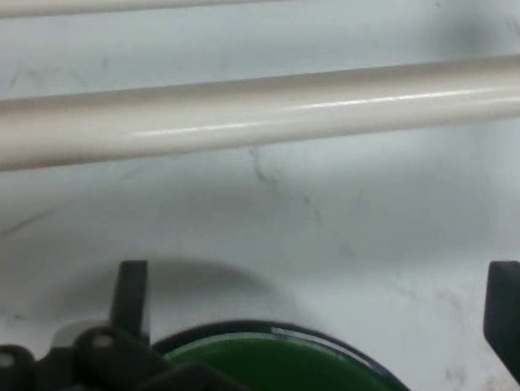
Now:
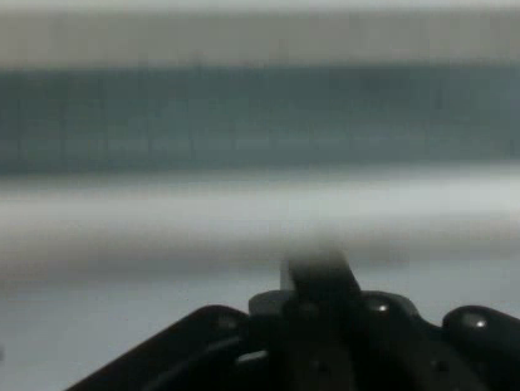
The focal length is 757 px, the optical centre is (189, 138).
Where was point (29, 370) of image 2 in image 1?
out of view
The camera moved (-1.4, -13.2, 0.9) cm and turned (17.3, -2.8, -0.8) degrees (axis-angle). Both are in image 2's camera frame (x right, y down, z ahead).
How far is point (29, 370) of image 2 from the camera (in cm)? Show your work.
In image 1: out of view, so can't triangulate
Depth ≈ 39.8 cm
